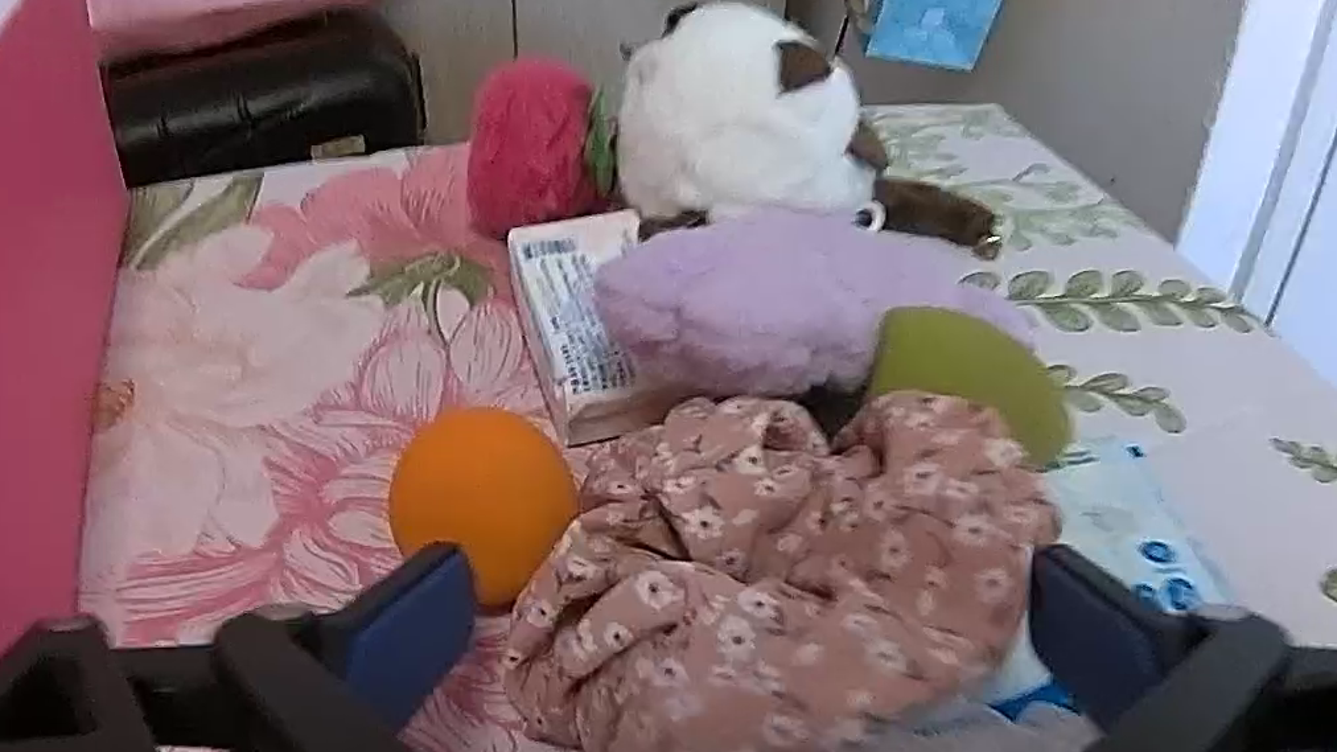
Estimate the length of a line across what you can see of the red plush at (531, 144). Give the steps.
Real span ≈ 3.7 cm
Edges: (468, 153), (585, 137)
Span in the image = √((585 − 468)² + (153 − 137)²) = 118 px
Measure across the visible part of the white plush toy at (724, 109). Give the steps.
Real span ≈ 7.0 cm
Edges: (620, 115), (859, 103)
Span in the image = √((859 − 620)² + (115 − 103)²) = 239 px
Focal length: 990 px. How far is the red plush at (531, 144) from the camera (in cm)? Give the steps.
Distance = focal length × real span ÷ span in the image = 990 × 3.7 ÷ 118 = 31.0 cm
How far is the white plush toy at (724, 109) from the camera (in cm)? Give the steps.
Distance = focal length × real span ÷ span in the image = 990 × 7.0 ÷ 239 = 29.0 cm
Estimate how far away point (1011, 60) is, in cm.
81.4
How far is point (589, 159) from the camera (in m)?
0.304
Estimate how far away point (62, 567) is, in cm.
18.0
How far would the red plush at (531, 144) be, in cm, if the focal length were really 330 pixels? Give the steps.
Distance = focal length × real span ÷ span in the image = 330 × 3.7 ÷ 118 = 10.3 cm
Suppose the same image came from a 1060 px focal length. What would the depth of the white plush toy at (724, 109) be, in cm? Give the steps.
Distance = focal length × real span ÷ span in the image = 1060 × 7.0 ÷ 239 = 31.0 cm
